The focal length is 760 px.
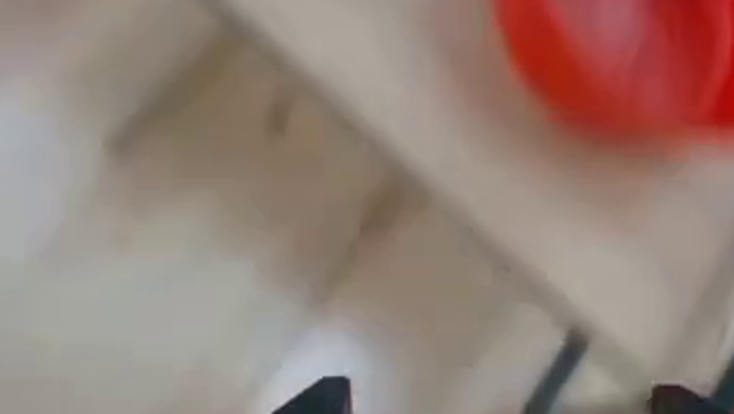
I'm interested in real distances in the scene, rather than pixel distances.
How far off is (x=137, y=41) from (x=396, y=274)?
166mm

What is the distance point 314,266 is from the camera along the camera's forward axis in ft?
1.244

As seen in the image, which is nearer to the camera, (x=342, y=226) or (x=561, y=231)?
(x=561, y=231)

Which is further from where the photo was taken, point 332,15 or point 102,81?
point 102,81

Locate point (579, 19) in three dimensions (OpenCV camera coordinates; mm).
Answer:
(72, -62, 256)

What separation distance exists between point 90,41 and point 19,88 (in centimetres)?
3.8

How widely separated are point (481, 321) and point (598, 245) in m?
0.149

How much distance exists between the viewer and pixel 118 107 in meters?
0.370

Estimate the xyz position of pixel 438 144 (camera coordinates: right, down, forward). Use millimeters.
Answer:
(24, -20, 246)

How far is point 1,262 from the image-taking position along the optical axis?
13.44 inches

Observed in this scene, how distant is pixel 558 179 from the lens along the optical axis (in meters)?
0.258

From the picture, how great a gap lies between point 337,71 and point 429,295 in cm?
17.9

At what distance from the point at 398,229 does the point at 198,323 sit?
0.360ft

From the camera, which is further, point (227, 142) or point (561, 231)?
point (227, 142)

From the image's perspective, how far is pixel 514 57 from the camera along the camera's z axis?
0.844 ft

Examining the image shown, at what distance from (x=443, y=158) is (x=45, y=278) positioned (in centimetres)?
19.8

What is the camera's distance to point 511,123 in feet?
0.843

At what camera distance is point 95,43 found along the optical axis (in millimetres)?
373

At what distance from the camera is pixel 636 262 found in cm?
26.1

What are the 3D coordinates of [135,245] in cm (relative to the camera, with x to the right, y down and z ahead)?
(-10.4, 1.8, 35.8)

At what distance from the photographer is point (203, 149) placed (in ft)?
1.235
